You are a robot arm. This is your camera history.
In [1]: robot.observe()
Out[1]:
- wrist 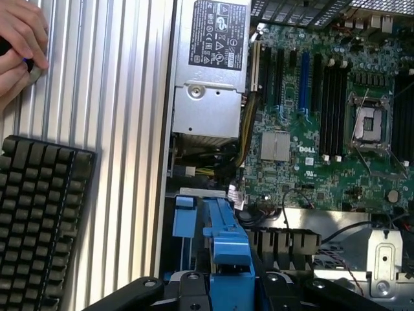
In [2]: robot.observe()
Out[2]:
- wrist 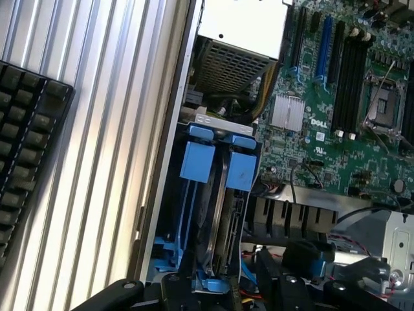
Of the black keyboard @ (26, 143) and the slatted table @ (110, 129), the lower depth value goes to the black keyboard.
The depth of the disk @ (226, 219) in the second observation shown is 7.4 inches.
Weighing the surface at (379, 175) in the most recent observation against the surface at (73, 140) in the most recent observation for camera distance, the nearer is the surface at (73, 140) in the most recent observation.
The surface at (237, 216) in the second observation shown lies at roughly 7.5 inches from the camera.
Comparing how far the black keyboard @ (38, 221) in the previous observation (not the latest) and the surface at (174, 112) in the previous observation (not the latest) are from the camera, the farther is the black keyboard @ (38, 221) in the previous observation (not the latest).
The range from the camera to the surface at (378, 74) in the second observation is 14.8 inches.
